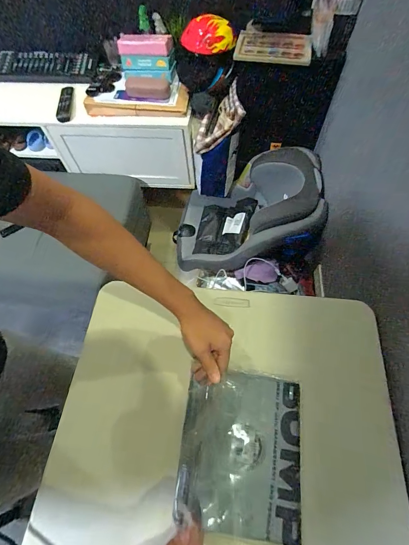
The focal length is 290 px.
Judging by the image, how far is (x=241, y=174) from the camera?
48.24 inches

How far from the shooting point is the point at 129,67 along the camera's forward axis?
1.036 meters

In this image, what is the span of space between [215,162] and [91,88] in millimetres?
551

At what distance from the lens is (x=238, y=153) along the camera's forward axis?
3.867 feet

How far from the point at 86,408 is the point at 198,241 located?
860mm

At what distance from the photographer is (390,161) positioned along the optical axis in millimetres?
981

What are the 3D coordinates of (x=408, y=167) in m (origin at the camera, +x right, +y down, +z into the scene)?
(0.697, -0.365, 0.960)

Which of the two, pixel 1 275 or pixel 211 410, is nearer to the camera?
pixel 211 410

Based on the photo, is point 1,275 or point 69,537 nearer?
point 69,537

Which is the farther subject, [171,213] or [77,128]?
[171,213]

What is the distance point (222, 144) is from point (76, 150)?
23.76 inches

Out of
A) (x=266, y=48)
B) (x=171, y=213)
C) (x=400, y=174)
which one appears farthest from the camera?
(x=171, y=213)

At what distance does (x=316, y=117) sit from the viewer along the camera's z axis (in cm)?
102.2

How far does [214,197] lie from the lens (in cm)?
134.8

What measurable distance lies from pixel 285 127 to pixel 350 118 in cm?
22.9

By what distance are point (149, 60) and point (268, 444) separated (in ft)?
3.990

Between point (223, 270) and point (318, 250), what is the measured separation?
377 mm

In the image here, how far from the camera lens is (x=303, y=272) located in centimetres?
108.7

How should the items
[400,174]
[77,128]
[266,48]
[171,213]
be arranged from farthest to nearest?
1. [171,213]
2. [77,128]
3. [400,174]
4. [266,48]

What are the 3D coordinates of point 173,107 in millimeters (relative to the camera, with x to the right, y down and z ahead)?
(-115, -620, 1043)

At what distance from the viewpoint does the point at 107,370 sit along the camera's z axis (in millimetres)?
596

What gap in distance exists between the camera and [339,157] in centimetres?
106.2

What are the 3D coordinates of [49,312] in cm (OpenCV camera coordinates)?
(-61.9, 15.3, 119.8)
